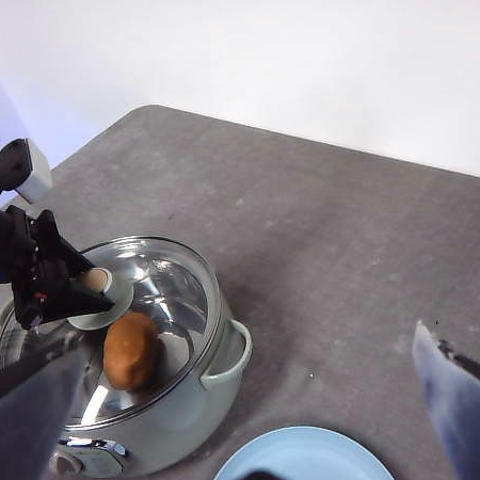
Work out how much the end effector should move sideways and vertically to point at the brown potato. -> Left: 129 millimetres and down: 206 millimetres.
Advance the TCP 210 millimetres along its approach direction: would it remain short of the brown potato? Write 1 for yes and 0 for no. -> 1
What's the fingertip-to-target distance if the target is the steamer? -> 361 millimetres.
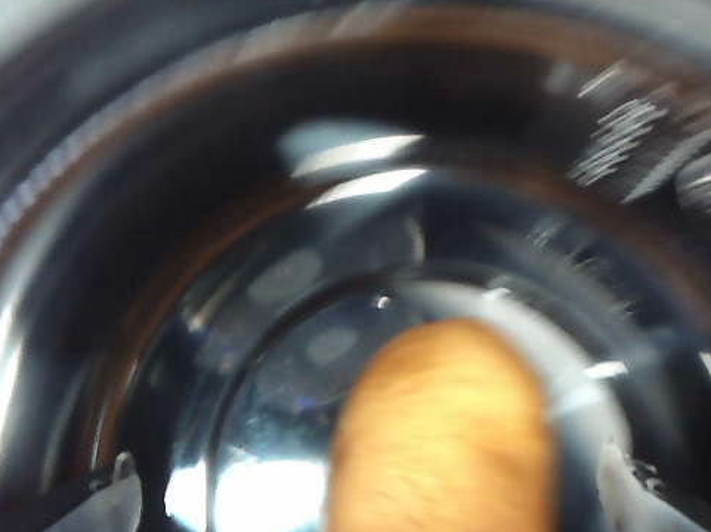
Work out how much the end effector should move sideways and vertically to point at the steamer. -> Left: 73 millimetres and up: 27 millimetres.
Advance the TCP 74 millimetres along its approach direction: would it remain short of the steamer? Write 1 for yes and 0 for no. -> 0
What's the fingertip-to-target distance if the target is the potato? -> 18 millimetres.
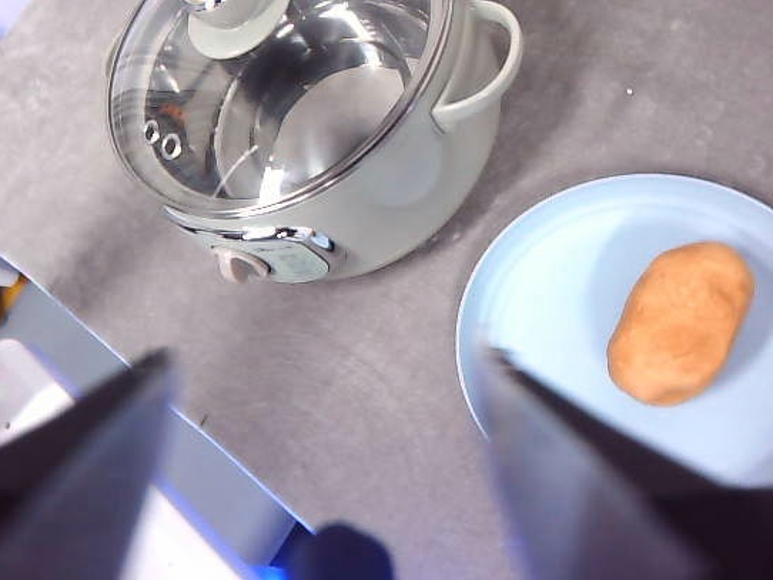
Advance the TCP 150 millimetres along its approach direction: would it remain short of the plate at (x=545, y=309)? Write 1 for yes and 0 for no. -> 1
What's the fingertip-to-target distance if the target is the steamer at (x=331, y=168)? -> 219 millimetres.
